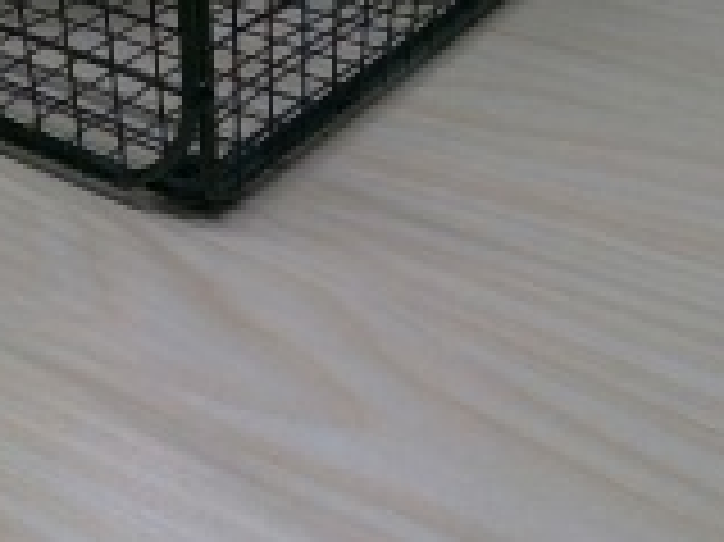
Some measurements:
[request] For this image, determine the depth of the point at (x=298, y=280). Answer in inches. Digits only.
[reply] 8.2
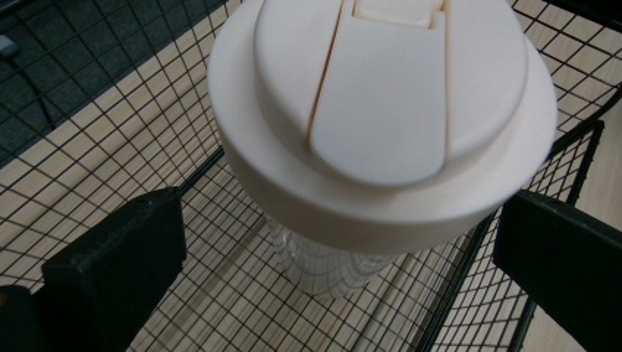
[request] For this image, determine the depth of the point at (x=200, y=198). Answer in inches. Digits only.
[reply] 9.9
